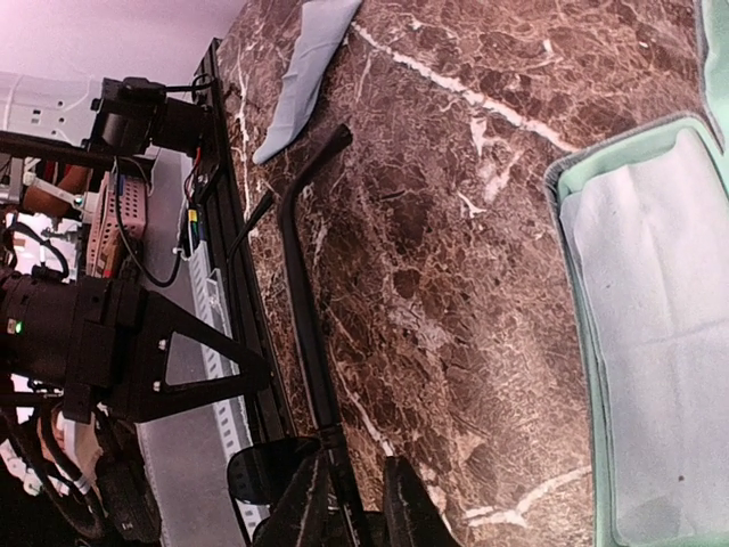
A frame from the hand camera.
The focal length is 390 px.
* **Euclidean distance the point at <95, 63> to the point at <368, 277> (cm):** 65.8
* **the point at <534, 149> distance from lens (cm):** 15.0
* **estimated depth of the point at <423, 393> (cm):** 18.2
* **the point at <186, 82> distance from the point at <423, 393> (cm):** 67.7
